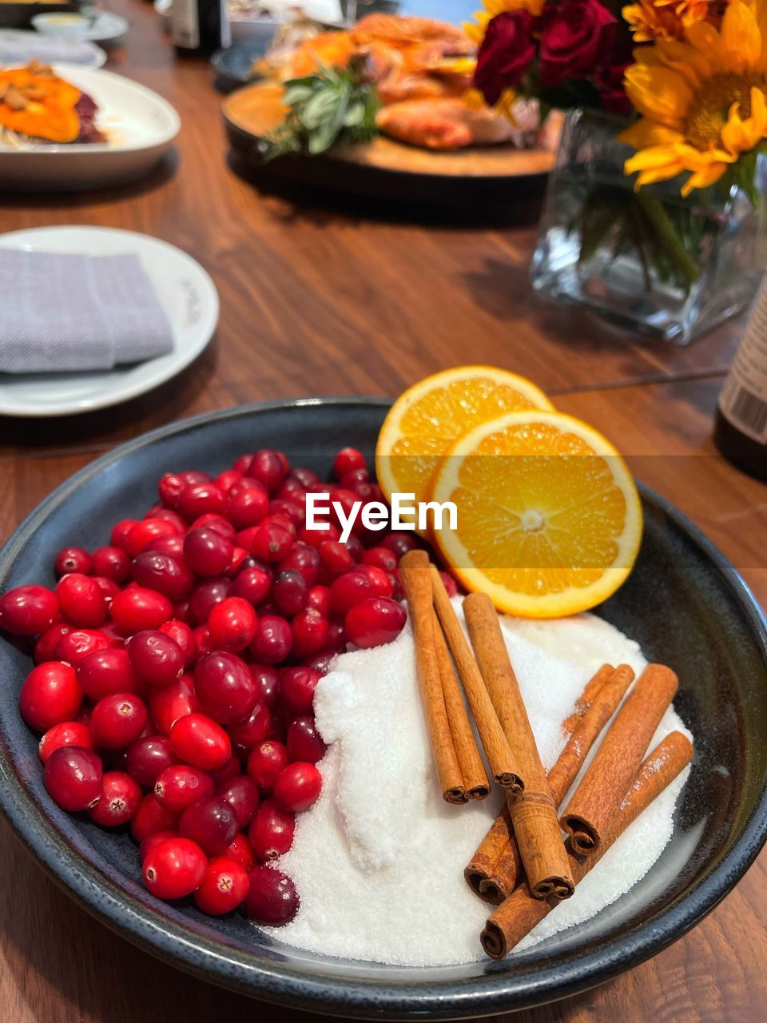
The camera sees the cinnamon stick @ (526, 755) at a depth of 35cm.
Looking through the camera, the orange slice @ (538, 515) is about 44cm away.
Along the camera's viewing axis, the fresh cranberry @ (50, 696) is 35cm out.
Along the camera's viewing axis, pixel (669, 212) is 58cm out.
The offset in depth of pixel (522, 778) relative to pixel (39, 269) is -22cm.
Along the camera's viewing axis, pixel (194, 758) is 34cm out.
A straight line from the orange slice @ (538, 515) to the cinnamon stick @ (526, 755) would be 11cm long.
